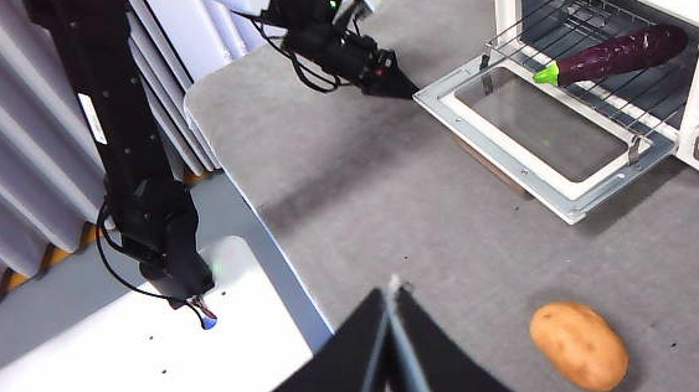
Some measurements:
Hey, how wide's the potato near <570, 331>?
5.9 cm
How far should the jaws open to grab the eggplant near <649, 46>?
3.8 cm
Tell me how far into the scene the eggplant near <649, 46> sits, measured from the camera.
62.4 cm
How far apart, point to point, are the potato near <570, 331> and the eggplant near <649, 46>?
33.7 cm
